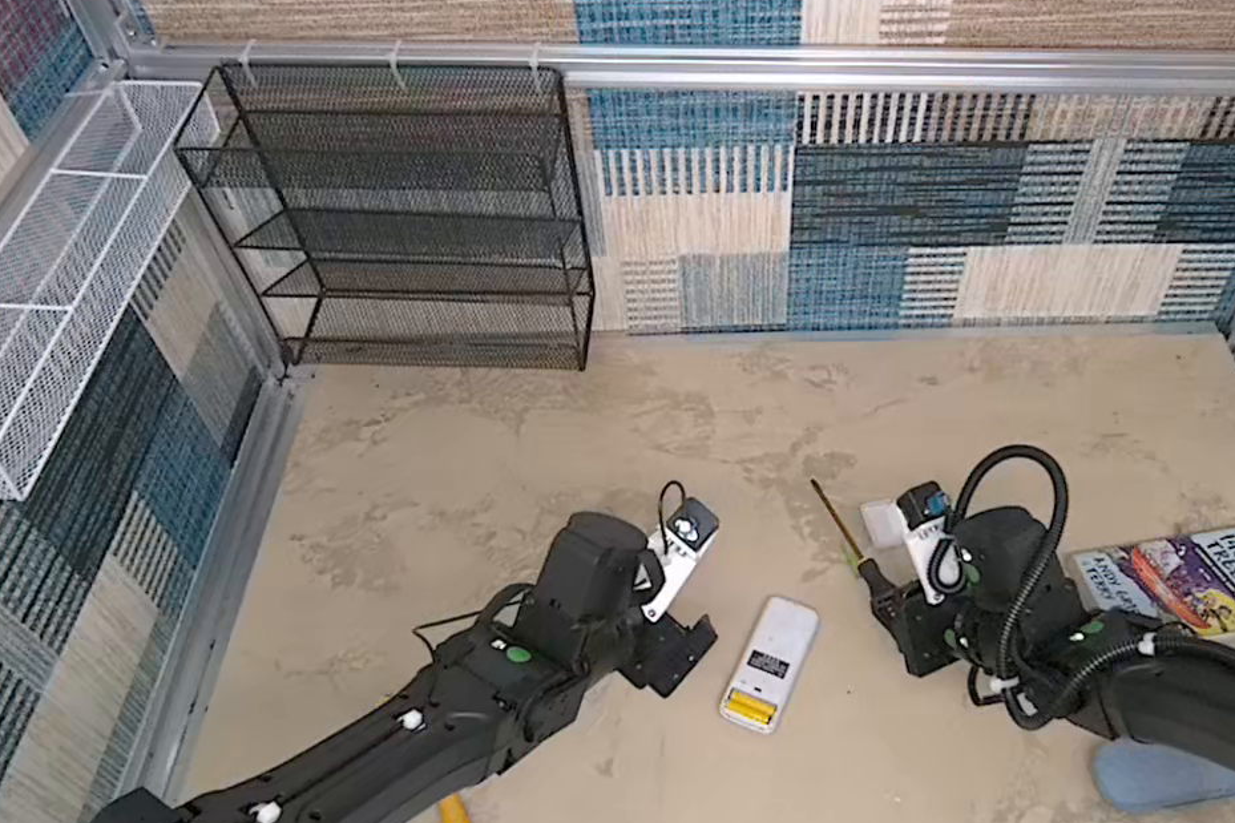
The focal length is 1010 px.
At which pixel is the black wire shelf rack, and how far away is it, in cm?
(378, 216), 113.0 cm
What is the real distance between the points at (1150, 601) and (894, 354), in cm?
42.2
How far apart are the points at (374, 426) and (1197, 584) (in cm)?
89.5
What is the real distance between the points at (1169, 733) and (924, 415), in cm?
60.5
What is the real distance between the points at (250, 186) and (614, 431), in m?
0.47
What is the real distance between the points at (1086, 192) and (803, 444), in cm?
42.6
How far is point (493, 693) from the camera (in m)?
0.59
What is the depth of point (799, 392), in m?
1.19
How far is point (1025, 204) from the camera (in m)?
1.15
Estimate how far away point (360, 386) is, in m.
1.21
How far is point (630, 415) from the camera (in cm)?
116.5
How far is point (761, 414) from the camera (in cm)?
116.5
